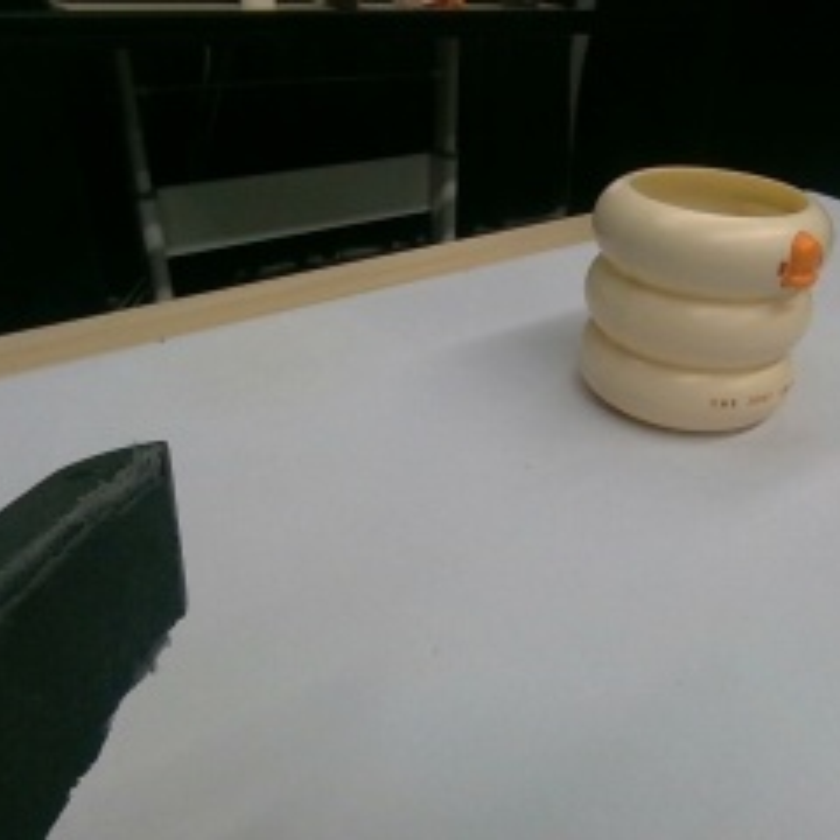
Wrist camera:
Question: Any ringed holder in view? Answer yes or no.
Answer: Yes.

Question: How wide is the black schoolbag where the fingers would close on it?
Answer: I don't see a black schoolbag.

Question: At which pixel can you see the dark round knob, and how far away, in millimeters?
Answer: I can't answer that: there isn't a dark round knob in the photo.

